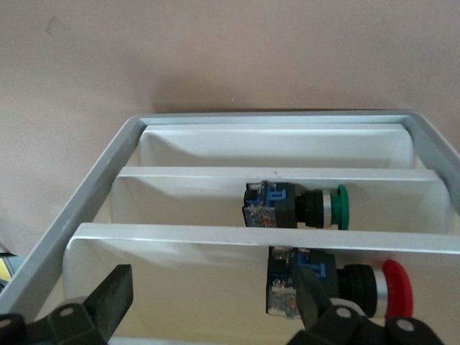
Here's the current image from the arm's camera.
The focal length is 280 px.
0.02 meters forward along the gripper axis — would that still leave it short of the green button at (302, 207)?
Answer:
Yes.
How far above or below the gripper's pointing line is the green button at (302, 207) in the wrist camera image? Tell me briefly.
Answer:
0.034 meters up.
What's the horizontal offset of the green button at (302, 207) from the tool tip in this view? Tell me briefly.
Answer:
Roughly 0.063 meters to the right.
